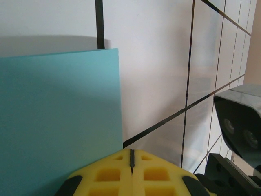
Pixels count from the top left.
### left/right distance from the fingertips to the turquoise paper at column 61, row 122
2.6 cm to the left

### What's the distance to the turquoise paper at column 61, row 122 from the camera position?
5.9 cm

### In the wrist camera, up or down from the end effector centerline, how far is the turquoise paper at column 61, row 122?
3.8 cm up

